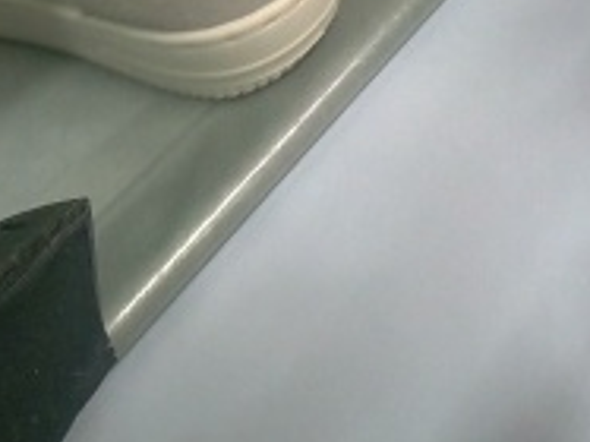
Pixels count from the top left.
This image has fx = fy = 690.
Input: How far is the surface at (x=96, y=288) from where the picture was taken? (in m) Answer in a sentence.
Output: The camera sees the surface at (x=96, y=288) at a depth of 0.097 m.
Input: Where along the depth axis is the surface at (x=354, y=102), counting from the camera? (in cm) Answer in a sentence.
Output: Looking through the camera, the surface at (x=354, y=102) is about 17.4 cm away.
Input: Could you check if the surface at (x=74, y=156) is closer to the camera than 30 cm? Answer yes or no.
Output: Yes.
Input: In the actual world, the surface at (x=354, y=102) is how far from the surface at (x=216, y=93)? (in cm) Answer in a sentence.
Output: The distance from the surface at (x=354, y=102) to the surface at (x=216, y=93) is 3.5 cm.
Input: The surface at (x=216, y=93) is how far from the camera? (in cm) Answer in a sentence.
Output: The distance between the lens and the surface at (x=216, y=93) is 17.4 cm.
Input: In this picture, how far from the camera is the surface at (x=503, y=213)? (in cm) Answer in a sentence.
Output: The camera is separated from the surface at (x=503, y=213) by 15.1 cm.
